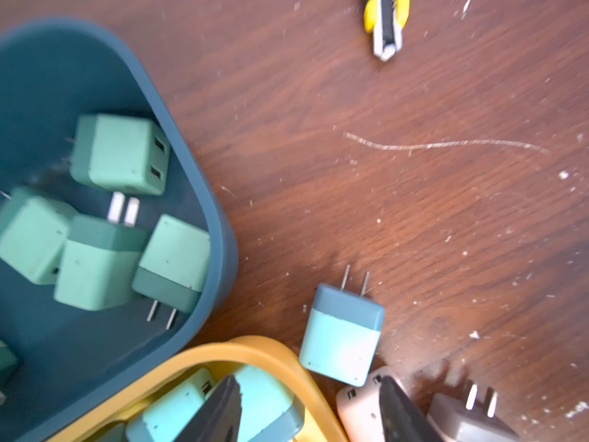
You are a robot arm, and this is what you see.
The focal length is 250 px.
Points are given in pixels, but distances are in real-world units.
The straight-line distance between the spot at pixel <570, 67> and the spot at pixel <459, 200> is 4.8 inches.
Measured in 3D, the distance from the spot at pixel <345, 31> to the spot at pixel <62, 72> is 6.9 inches.
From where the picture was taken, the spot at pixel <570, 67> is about 6.9 inches away.
